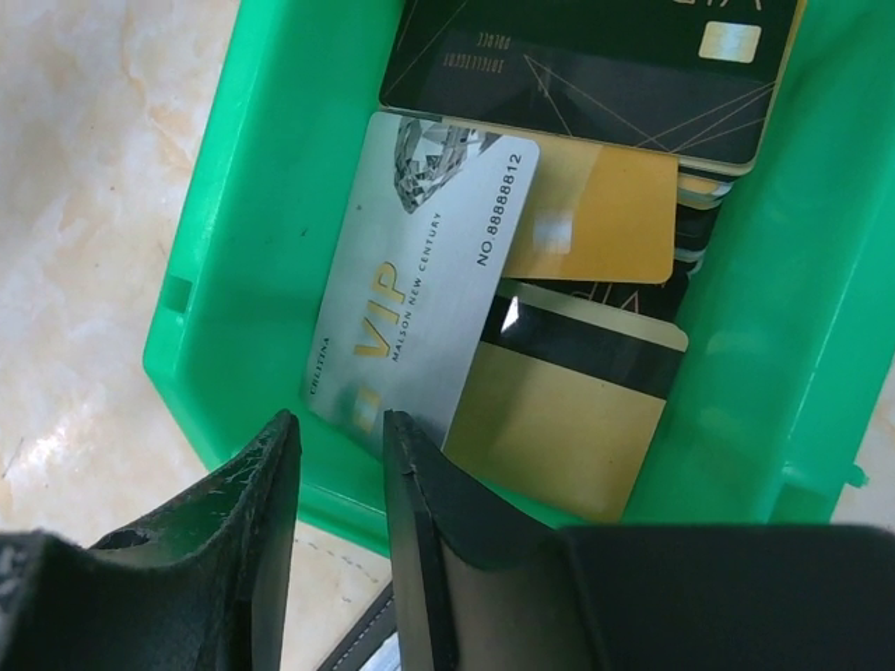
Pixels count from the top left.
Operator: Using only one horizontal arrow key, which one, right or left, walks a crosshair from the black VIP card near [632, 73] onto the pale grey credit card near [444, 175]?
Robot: Left
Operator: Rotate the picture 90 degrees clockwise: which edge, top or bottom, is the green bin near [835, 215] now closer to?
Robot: Bottom
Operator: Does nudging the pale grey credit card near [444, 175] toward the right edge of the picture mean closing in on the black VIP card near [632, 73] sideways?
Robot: Yes
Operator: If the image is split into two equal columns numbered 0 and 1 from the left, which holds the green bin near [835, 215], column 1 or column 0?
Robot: Column 1
